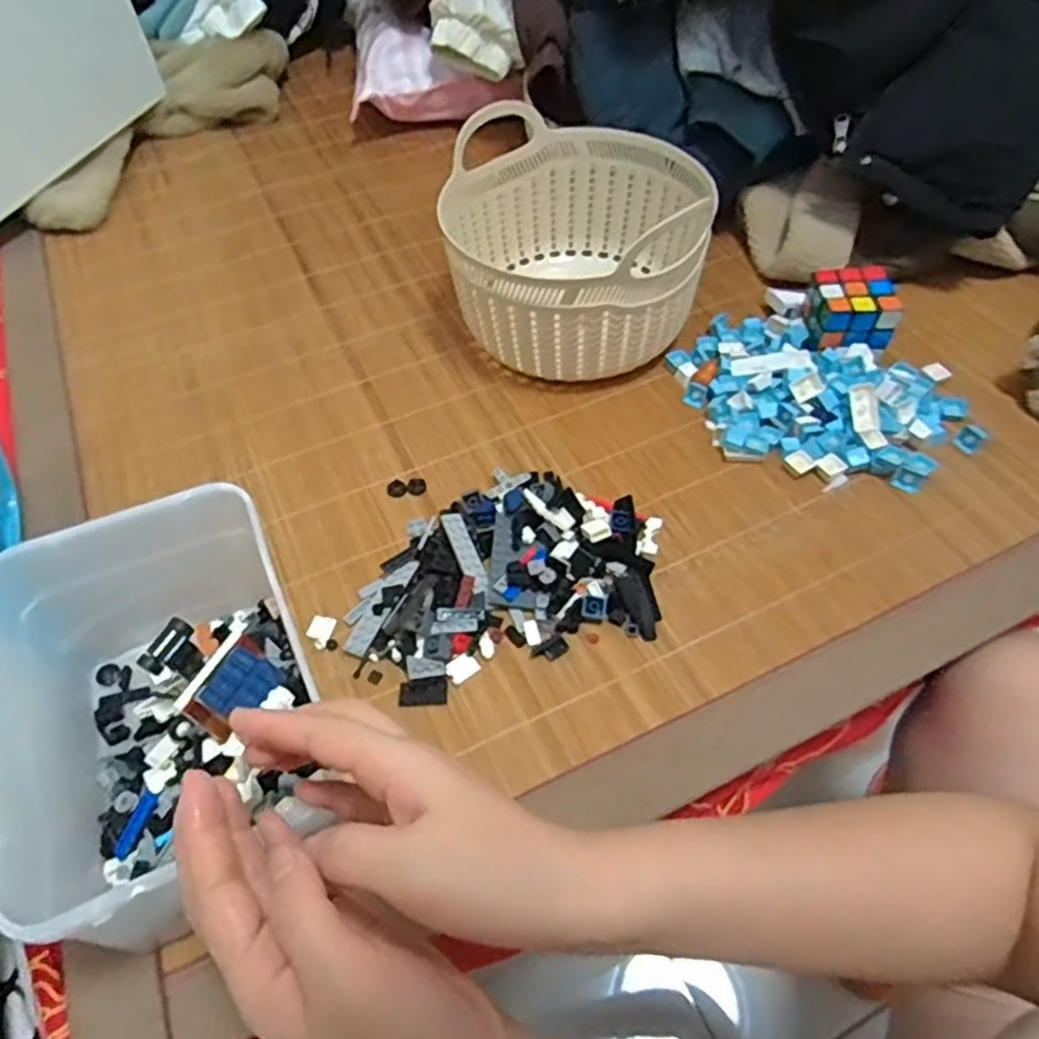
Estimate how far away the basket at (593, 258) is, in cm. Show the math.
Edge pixels: (529, 103), (529, 377)
True span ~ 23.9 cm
Span in the image = 377 - 103 = 274 px
Focal length ~ 740 px
Distance from the camera = focal length * true span / span in the image = 740 * 23.9 / 274 = 64.5 cm
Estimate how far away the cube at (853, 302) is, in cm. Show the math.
Edge pixels: (803, 308), (903, 309)
True span ~ 8.6 cm
Span in the image = sqrt((903 - 803)**2 + (309 - 308)**2) = 100 px
Distance from the camera = focal length * true span / span in the image = 740 * 8.6 / 100 = 63.6 cm
